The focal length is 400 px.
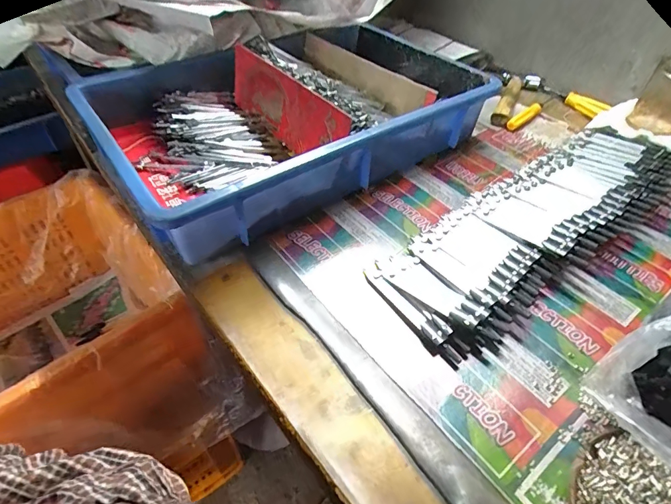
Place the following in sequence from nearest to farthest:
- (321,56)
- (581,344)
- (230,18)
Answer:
(581,344) → (230,18) → (321,56)

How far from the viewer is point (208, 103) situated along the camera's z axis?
52.6 cm

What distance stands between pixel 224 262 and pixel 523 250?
0.912 feet

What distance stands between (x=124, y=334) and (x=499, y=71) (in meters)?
0.67

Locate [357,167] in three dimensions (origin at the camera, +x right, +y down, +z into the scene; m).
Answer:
(0.023, -0.087, 0.418)

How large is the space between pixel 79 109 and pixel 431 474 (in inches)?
18.34

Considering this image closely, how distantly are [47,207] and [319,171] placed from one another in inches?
19.79

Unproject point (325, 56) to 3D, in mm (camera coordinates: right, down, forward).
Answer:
(-14, -261, 539)

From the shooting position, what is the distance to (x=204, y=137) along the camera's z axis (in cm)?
47.7

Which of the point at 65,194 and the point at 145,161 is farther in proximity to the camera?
the point at 65,194

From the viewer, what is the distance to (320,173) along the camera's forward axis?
38.8cm

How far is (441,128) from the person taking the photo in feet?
1.53

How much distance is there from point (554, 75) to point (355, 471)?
642 millimetres

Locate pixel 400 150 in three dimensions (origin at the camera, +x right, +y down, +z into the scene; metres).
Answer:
(0.072, -0.111, 0.445)

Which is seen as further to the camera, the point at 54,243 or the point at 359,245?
the point at 54,243

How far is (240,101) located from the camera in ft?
1.76

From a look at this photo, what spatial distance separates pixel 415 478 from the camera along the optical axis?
0.836 ft

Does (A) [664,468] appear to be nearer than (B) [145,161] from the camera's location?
Yes

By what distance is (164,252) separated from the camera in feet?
1.33

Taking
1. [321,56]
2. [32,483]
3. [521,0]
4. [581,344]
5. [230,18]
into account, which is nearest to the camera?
[32,483]

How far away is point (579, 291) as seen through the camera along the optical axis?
36.2 centimetres

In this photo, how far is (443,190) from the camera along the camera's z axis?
461mm

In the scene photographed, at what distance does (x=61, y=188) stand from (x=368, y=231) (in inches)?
19.63
